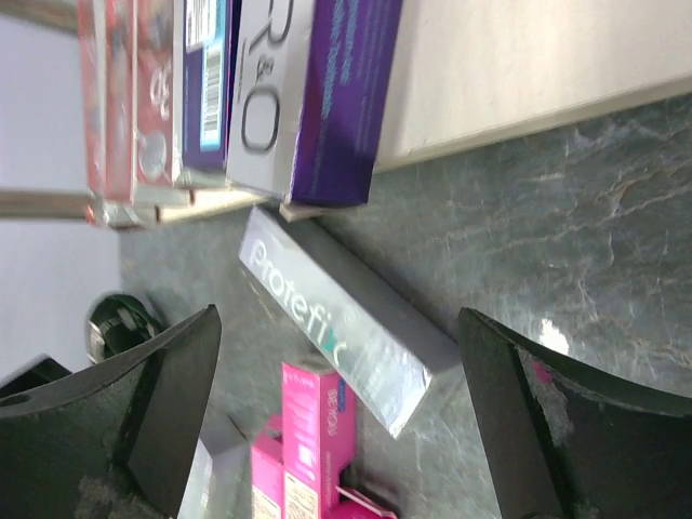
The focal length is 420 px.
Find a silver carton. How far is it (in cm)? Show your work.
Position in the image: (336, 314)
Endpoints: (310, 341), (371, 270)
Size in the image = sqrt((371 - 310)**2 + (341 - 270)**2) = 94 px
Real size ~ 5.5 cm
Depth = focal length * real size / size in the image = 420 * 5.5 / 94 = 24.6 cm
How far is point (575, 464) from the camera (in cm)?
7.5
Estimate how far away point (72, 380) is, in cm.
8.7
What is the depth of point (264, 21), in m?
0.154
